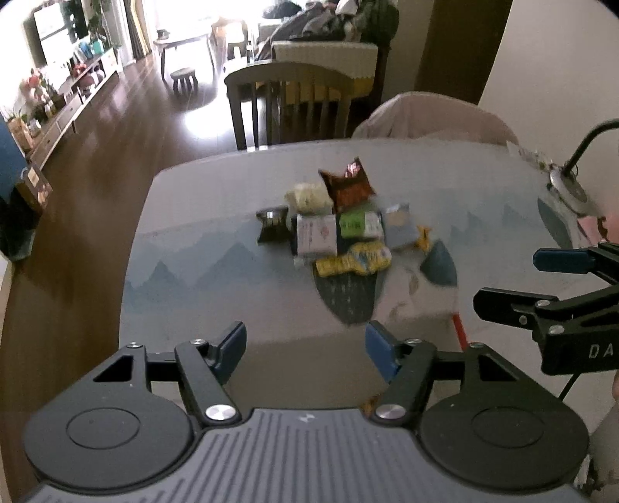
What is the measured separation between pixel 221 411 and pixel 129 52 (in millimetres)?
4897

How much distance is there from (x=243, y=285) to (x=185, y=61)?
11.424ft

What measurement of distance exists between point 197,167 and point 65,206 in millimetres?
1720

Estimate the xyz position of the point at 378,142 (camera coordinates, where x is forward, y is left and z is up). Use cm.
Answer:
(63.0, -17.0, 27.2)

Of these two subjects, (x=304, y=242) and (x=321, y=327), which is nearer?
(x=321, y=327)

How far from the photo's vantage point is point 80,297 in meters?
1.170

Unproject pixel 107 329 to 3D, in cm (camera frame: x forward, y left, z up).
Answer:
(110.9, 93.8, -33.3)

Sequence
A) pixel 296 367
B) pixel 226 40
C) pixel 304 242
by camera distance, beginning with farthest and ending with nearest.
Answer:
pixel 226 40 > pixel 304 242 > pixel 296 367

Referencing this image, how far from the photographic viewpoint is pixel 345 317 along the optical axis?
0.406 m

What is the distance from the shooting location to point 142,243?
18.01 inches

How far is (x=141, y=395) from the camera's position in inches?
2.37

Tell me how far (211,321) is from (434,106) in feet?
2.821

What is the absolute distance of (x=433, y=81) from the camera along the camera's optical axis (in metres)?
1.901

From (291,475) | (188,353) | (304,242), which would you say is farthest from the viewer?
(304,242)

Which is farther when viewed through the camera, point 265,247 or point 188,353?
point 265,247

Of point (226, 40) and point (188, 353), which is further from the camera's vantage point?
point (226, 40)

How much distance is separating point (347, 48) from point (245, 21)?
2.743 m

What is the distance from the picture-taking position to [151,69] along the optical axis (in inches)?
109.79

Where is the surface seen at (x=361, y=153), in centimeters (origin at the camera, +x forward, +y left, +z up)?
(60.3, -12.1, 23.2)

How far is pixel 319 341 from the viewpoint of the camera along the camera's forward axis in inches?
11.44

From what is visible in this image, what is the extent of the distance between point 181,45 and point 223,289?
3.580m

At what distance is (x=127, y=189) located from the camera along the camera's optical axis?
1.580 metres

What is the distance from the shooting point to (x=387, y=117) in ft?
2.654
